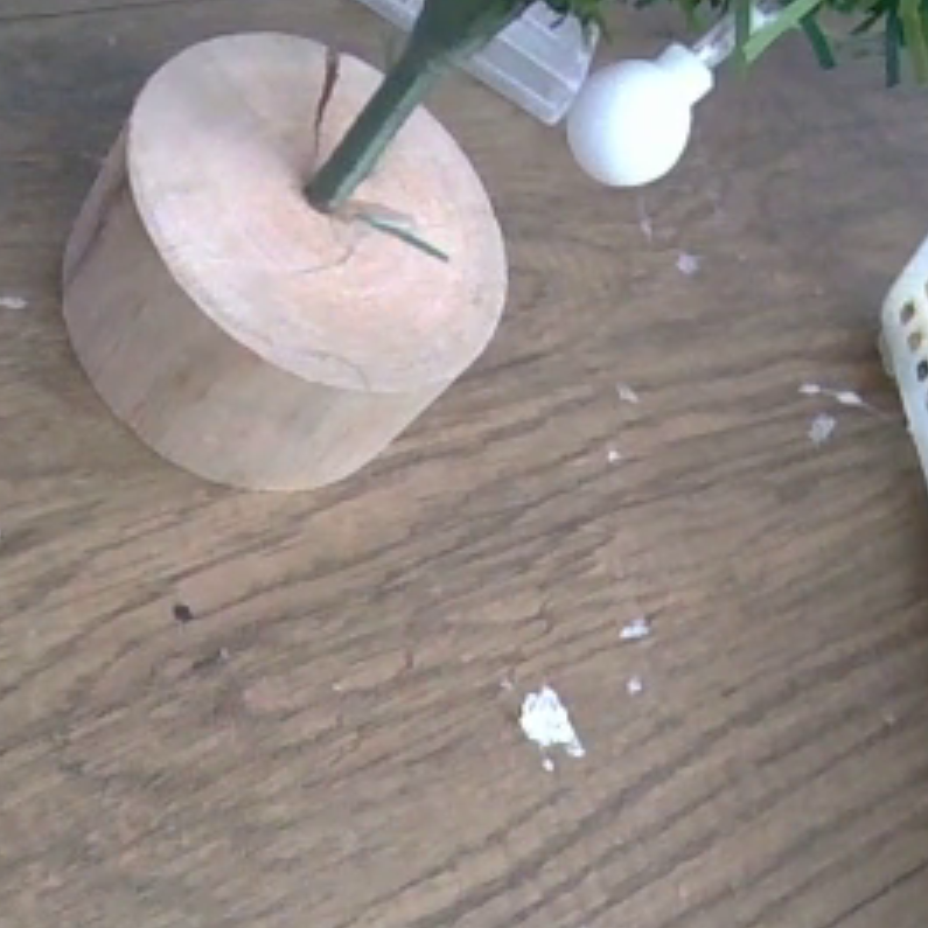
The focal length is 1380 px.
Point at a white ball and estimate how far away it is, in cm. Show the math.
Location: (632, 106)
Edge pixels: (603, 179), (666, 54)
Apparent span = sqrt((666 - 603)**2 + (179 - 54)**2) = 140 px
Physical span ~ 1.7 cm
Distance from the camera = focal length * physical span / apparent span = 1380 * 1.7 / 140 = 16.8 cm
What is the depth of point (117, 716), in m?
0.30
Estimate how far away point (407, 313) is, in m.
0.30
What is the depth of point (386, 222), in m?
0.31
